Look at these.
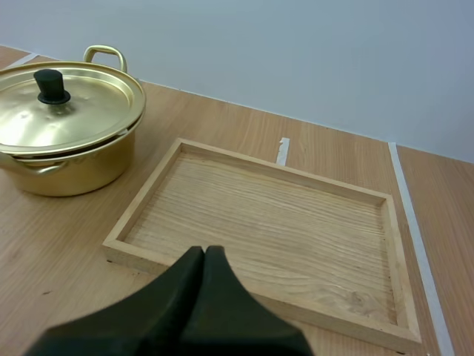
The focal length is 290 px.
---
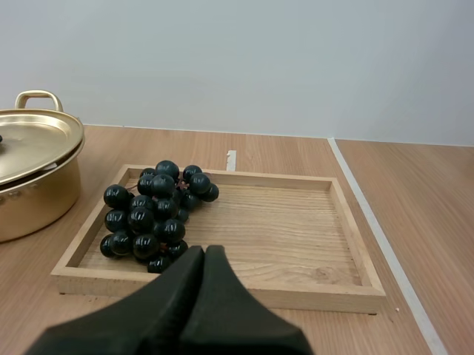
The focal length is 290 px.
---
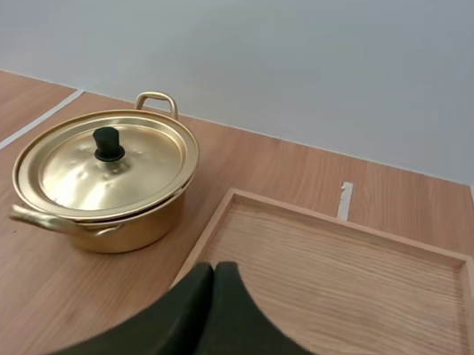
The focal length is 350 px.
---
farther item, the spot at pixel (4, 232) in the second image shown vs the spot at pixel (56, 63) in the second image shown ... the spot at pixel (56, 63) in the second image shown
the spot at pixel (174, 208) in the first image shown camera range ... 29 cm
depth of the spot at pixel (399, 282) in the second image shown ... 26 cm
